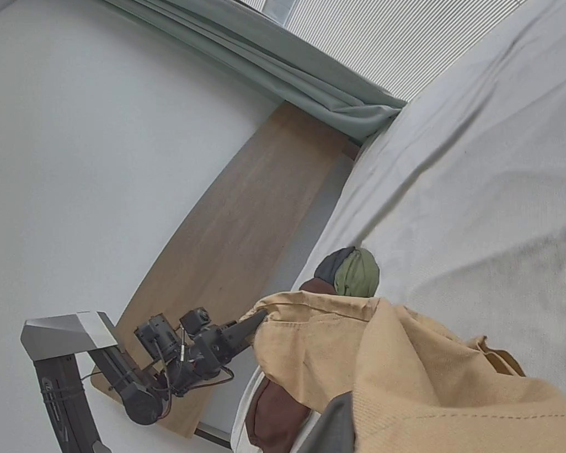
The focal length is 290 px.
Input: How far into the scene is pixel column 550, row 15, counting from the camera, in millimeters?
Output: In this image, the depth of pixel column 550, row 15 is roughly 376 mm.
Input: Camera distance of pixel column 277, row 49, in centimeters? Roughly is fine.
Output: Pixel column 277, row 49 sits 121 cm from the camera.
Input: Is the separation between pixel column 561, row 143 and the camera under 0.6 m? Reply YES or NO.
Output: YES.
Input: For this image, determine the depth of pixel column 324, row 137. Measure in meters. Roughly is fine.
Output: From where the picture was taken, pixel column 324, row 137 is about 1.42 m away.
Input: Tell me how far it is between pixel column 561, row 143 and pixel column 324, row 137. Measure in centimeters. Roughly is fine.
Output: Straight-line distance, pixel column 561, row 143 to pixel column 324, row 137: 125 cm.
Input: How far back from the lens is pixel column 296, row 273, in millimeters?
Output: Pixel column 296, row 273 is at a depth of 1153 mm.
